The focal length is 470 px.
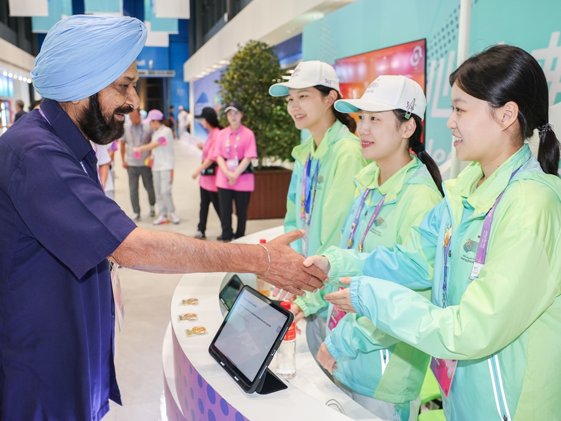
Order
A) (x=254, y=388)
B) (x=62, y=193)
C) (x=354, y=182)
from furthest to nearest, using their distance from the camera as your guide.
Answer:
(x=354, y=182) → (x=254, y=388) → (x=62, y=193)

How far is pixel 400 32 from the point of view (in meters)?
4.79

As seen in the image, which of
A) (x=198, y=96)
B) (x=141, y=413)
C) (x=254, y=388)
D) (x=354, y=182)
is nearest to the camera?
(x=254, y=388)

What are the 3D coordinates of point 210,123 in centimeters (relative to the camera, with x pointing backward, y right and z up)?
(-662, -100, 124)

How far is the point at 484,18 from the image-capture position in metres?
3.51

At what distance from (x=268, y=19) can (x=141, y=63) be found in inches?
817

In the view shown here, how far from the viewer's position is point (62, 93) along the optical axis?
122 cm

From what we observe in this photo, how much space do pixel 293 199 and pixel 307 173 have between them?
23 centimetres

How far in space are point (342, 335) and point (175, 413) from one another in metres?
0.75

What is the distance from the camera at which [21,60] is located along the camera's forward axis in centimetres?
1982

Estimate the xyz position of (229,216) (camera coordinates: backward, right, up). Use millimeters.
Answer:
(-6091, -677, -76)

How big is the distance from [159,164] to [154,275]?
93.3 inches

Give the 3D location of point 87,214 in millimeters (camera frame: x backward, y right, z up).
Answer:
(-1065, -450, -9)

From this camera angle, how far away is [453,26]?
392cm

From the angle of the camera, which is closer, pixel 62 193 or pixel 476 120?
pixel 62 193

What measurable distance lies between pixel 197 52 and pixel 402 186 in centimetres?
2329

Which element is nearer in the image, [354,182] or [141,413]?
[354,182]

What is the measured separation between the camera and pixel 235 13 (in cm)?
1633

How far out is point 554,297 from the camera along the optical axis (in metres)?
1.17

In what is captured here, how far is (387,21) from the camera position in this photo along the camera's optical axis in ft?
16.5

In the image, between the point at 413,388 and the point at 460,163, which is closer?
the point at 413,388

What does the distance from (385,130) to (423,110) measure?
0.73 feet

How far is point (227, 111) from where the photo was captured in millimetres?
5694
